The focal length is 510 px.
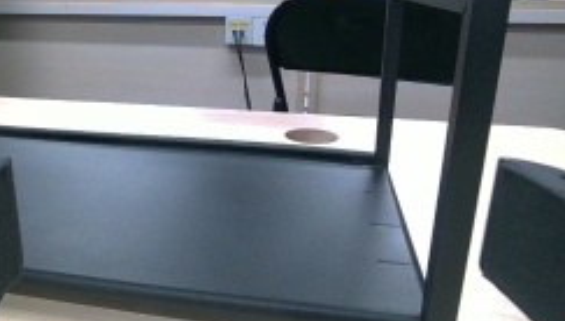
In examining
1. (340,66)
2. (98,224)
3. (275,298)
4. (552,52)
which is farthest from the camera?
(552,52)

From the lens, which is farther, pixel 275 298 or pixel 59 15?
pixel 59 15

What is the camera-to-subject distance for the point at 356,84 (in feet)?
5.027

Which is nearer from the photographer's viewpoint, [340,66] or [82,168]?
[82,168]

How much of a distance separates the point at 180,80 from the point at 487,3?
157.1 cm

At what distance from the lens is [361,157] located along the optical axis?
1.174 feet

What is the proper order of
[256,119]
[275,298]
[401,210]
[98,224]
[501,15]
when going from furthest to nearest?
[256,119] → [401,210] → [98,224] → [275,298] → [501,15]

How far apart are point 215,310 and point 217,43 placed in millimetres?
1489

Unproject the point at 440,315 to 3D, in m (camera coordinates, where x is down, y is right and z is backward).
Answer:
(0.051, 0.051, -0.180)

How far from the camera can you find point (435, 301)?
178mm

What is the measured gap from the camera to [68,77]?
1.645 meters

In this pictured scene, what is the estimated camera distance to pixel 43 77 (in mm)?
1647

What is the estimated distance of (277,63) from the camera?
1.084 metres

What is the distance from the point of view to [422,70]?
96.5cm

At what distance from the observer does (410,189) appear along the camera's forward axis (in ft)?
1.154

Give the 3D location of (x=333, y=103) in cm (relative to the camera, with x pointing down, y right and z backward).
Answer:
(-17.2, 14.6, -155.2)

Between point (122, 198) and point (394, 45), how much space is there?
0.194m

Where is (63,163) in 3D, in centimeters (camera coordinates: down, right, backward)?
(0.3, -14.9, -32.7)

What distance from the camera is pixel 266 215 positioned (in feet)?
0.894

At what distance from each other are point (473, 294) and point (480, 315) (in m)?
0.016

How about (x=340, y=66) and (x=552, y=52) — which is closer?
(x=340, y=66)

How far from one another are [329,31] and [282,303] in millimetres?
849

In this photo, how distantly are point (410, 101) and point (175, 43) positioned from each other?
2.451ft
